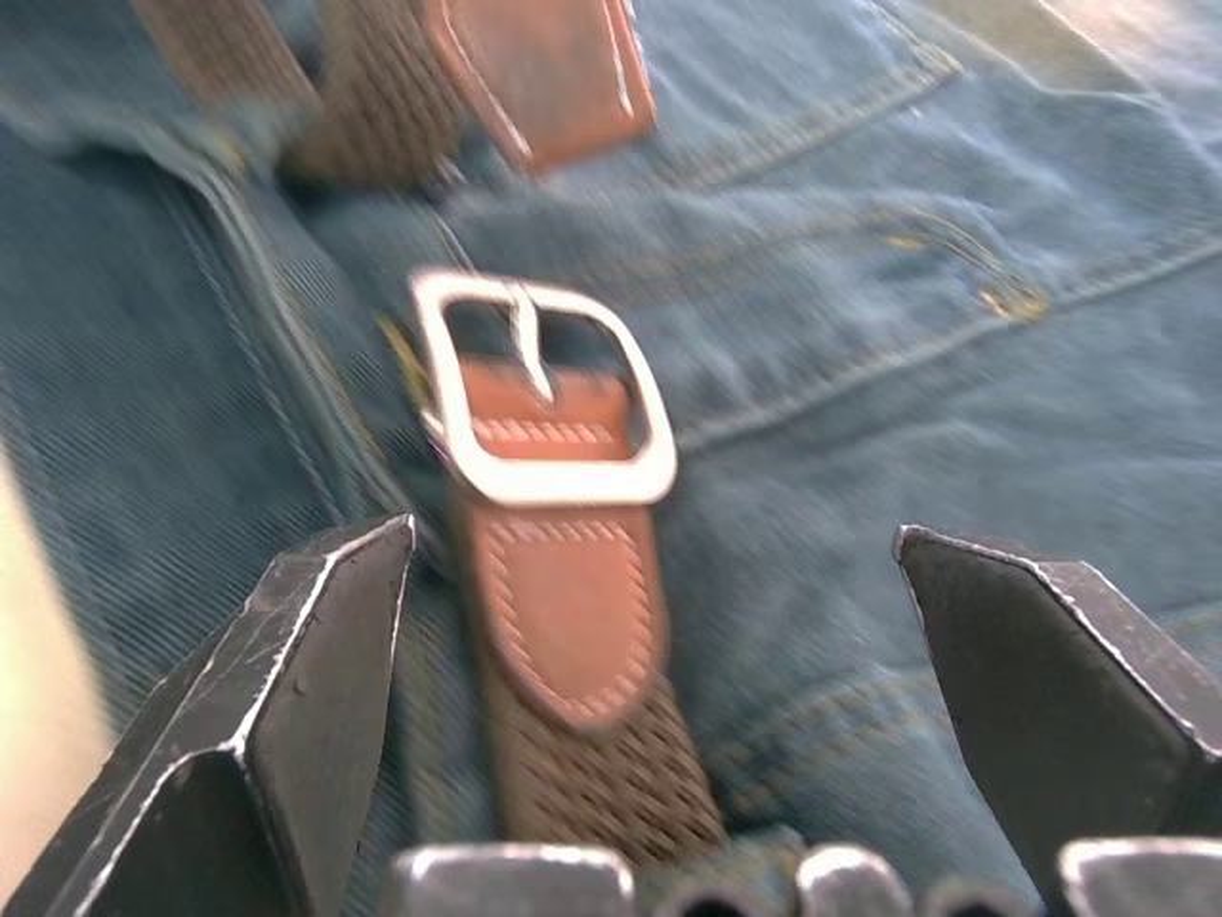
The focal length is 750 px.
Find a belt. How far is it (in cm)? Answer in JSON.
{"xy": [554, 491], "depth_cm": 12.4}
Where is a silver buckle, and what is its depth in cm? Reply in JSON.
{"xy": [510, 482], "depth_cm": 12.1}
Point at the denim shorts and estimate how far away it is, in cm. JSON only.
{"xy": [905, 249], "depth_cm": 18.8}
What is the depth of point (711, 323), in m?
0.16
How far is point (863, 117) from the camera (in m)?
0.22
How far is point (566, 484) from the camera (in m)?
0.13
